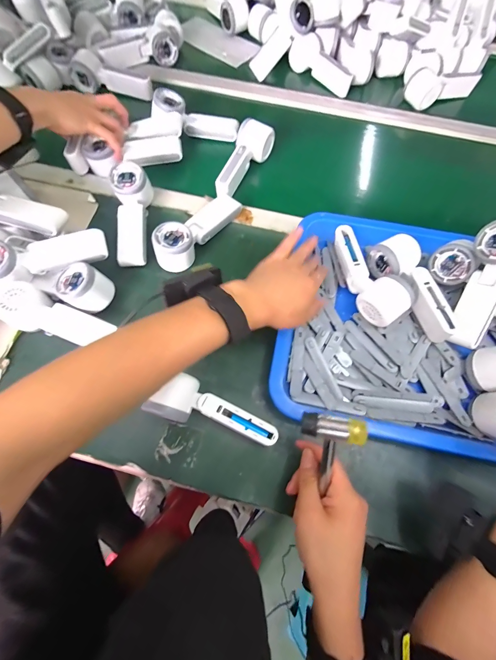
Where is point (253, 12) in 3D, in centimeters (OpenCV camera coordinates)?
(1.4, -78.5, 70.9)

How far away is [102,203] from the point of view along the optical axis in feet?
1.696

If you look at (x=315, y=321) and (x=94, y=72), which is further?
(x=94, y=72)

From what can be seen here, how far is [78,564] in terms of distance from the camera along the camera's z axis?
0.535 m

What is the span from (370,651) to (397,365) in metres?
0.295

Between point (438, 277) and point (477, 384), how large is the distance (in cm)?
16.1

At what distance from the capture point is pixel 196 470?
35.7 cm

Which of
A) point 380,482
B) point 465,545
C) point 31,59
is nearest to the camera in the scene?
point 465,545

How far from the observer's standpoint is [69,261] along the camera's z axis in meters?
0.414

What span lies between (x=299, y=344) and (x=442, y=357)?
0.666 feet

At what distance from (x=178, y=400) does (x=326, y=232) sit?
347 mm

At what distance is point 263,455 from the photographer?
1.195 feet

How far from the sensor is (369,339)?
0.411 m

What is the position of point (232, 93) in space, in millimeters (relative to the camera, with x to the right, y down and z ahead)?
(-35, -539, 653)

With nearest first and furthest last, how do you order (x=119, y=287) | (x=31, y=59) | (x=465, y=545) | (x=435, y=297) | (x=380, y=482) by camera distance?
(x=465, y=545) → (x=380, y=482) → (x=435, y=297) → (x=119, y=287) → (x=31, y=59)

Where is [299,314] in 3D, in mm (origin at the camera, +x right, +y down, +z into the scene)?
(63, -19, 351)

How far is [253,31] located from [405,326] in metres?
0.838

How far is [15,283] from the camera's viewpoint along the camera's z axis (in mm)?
394

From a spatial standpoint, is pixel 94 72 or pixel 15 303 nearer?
pixel 15 303

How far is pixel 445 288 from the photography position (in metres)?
0.438

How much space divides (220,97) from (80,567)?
102.7cm

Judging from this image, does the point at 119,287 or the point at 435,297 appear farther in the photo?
the point at 119,287

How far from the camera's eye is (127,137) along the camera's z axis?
1.756ft
